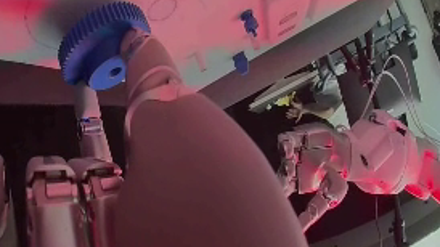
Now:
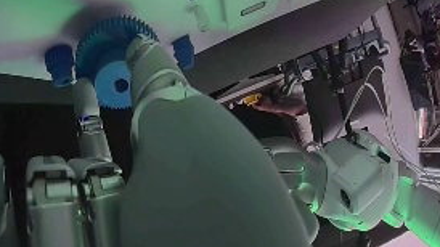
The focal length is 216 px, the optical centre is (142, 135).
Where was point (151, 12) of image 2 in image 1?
[226, 38]
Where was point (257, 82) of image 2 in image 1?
[293, 81]
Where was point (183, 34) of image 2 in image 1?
[241, 49]
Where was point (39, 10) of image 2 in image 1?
[171, 41]
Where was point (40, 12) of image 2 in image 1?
[171, 42]
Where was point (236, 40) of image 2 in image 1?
[275, 49]
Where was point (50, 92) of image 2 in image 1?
hidden
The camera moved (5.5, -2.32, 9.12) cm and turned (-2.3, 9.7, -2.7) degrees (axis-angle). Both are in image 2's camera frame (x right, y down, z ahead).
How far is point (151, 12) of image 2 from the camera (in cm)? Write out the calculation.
Match in image 1: (226, 38)
Lens distortion: too large to triangulate
Depth by eye ≈ 14.6 cm
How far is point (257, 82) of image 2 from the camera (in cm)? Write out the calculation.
Match in image 1: (293, 81)
Lens distortion: too large to triangulate
Depth by eye ≈ 143.3 cm
